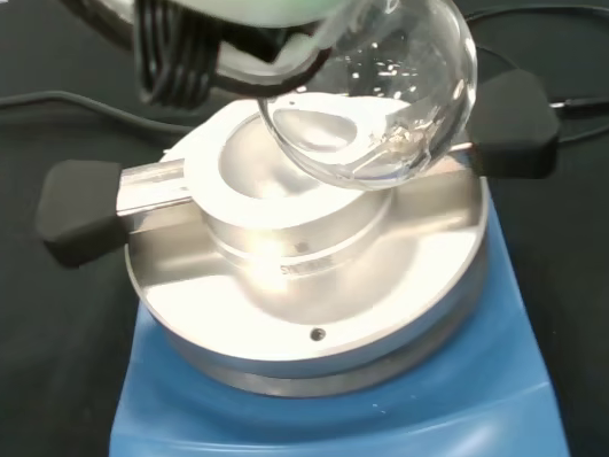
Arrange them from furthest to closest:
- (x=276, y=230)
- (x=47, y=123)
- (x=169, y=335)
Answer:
(x=47, y=123) > (x=169, y=335) > (x=276, y=230)

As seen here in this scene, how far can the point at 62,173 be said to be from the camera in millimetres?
270

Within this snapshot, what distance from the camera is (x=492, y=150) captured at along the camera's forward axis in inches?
9.51

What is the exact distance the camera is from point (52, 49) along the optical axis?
1.816ft

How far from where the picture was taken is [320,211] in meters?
0.234

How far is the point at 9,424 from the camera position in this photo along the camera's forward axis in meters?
0.338

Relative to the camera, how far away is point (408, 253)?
0.818 ft

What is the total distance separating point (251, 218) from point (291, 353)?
0.047 meters

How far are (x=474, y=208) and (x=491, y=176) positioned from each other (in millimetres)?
14

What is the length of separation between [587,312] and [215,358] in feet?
0.604

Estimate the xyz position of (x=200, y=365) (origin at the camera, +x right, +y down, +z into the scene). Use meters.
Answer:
(-0.039, 0.051, 0.259)

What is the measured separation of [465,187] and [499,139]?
2.8cm

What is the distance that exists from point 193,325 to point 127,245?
0.049m

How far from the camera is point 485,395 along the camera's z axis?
0.795 ft

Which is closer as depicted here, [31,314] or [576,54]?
[31,314]

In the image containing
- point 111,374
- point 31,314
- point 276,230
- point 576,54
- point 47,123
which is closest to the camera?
point 276,230

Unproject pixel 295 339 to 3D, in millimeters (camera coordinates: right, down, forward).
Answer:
(-3, 37, 234)

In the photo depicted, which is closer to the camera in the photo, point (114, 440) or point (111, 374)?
point (114, 440)

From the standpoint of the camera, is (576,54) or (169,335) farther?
(576,54)

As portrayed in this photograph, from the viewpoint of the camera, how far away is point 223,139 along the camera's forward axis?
267 millimetres

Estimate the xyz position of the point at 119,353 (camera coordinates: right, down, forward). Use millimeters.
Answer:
(-94, 63, 355)

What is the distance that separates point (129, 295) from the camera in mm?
379

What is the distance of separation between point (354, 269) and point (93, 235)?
0.095m
